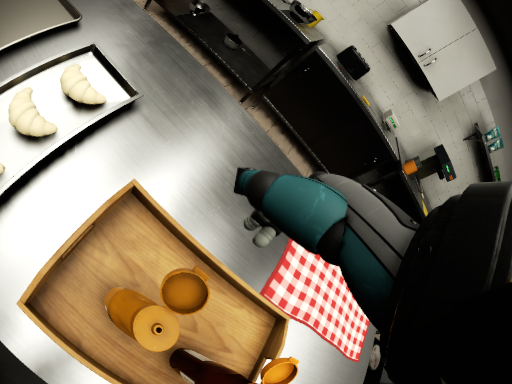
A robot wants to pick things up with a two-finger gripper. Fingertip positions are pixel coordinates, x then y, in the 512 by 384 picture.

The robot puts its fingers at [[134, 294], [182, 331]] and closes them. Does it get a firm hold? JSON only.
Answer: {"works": true}

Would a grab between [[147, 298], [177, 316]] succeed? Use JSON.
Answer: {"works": false, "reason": "too_narrow"}

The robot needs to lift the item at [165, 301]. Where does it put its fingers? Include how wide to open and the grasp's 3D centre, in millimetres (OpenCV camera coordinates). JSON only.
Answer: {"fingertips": [[135, 287], [189, 325]], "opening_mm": 58, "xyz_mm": [-78, 97, 166]}

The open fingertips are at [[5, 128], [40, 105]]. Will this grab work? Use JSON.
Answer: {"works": true}

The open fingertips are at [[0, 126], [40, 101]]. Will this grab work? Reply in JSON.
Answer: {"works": true}

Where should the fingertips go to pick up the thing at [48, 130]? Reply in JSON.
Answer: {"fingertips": [[6, 130], [41, 107]]}

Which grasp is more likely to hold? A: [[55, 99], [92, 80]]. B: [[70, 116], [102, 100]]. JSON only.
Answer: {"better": "A", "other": "slips"}

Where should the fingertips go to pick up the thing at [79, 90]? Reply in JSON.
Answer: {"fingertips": [[55, 95], [93, 82]]}

